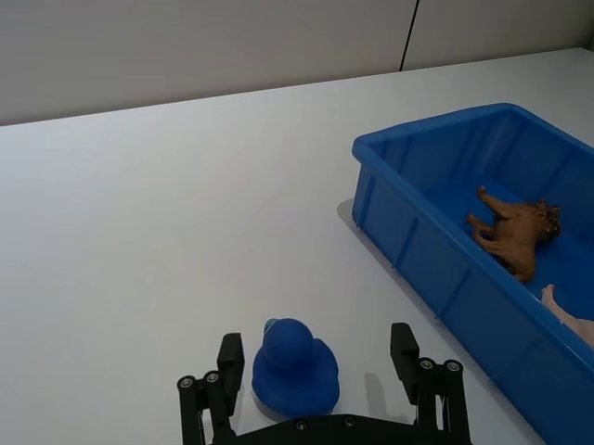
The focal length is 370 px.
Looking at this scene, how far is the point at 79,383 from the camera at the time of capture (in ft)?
0.64

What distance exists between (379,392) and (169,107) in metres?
0.36

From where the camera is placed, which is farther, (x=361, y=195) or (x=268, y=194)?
(x=268, y=194)

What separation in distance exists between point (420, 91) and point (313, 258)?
1.154 ft

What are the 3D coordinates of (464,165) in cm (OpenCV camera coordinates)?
(15.6, -4.9, 34.3)

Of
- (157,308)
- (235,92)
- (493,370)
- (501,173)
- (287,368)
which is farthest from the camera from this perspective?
(235,92)

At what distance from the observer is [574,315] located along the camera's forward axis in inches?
9.90

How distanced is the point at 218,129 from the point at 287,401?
297 mm

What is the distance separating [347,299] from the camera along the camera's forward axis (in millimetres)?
249

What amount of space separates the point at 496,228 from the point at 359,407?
17.8 centimetres

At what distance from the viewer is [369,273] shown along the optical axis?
26.7cm

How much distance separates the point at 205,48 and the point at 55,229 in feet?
0.84

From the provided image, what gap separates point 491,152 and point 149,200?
31.4 cm

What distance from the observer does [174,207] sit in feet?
0.99

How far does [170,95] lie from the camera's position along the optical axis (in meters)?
0.42

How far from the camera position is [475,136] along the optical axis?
0.32 m

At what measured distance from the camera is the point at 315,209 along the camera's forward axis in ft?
1.03

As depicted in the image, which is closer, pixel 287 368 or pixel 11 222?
pixel 287 368

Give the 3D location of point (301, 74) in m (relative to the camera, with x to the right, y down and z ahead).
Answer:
(0.004, -0.191, 0.489)

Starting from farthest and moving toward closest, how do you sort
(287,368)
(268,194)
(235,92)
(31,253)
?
(235,92)
(268,194)
(31,253)
(287,368)

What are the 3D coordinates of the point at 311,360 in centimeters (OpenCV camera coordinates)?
(0.6, 7.0, 17.8)

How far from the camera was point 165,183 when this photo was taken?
32.1 cm

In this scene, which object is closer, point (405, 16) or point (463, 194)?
point (463, 194)
